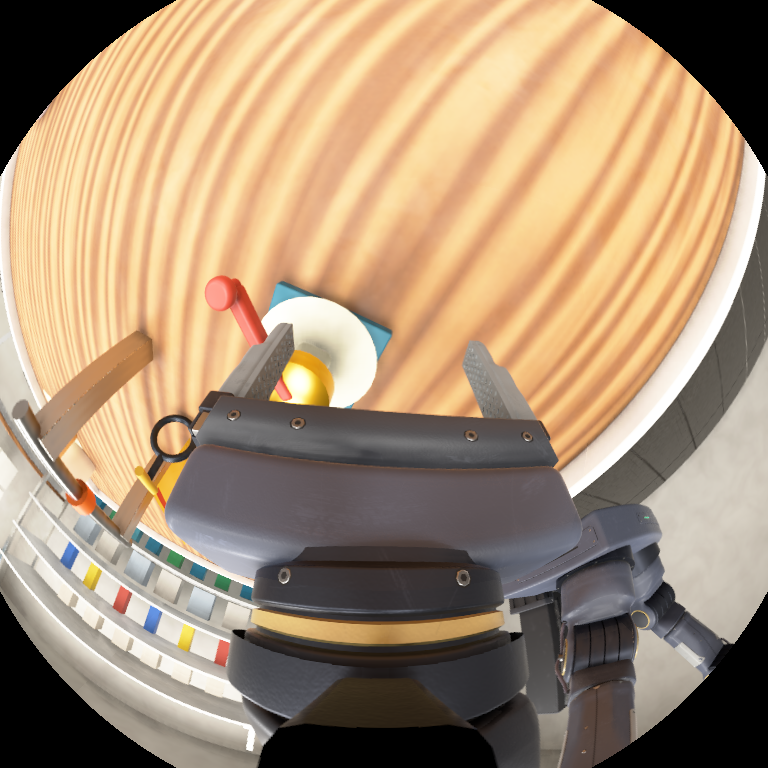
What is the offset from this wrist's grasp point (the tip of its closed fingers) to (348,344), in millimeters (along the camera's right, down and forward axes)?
(-29, -9, 63)

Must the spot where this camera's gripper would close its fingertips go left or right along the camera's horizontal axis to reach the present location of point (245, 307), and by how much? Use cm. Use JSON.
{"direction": "left", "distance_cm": 8.6}

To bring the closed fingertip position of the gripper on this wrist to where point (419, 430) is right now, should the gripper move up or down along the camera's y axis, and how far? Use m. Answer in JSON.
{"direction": "down", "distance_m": 0.038}

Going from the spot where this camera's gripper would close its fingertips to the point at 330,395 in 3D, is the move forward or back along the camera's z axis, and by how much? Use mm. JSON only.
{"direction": "forward", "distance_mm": 30}

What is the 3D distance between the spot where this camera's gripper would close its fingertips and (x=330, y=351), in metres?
0.082

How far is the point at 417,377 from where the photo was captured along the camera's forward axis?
0.840 ft

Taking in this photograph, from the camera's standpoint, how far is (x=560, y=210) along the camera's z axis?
15.3 cm

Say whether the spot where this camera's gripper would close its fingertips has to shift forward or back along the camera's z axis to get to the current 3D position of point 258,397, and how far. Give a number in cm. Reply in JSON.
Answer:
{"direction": "back", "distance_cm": 5.3}

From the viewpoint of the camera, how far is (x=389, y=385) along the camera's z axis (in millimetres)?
263

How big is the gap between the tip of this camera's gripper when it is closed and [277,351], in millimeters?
63

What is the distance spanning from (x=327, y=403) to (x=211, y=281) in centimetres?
11.6

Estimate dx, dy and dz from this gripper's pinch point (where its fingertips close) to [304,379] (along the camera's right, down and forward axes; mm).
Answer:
(-53, 22, 14)

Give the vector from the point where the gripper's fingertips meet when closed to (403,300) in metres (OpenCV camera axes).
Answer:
(0.018, -0.045, 0.052)

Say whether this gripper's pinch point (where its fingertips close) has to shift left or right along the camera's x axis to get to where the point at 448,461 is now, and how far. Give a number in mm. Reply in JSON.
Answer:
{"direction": "right", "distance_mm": 19}

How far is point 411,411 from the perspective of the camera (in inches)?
11.04

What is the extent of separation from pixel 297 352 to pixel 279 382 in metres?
0.026

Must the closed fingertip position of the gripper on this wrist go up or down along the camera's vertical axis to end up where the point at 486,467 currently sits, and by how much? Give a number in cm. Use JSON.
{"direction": "down", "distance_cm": 4.8}

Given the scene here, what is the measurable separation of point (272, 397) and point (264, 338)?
0.046 meters

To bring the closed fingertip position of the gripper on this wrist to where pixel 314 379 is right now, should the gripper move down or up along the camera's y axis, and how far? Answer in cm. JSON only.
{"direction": "down", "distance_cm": 2.2}

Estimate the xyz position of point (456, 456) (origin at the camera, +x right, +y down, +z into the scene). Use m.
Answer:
(0.020, 0.020, 0.068)
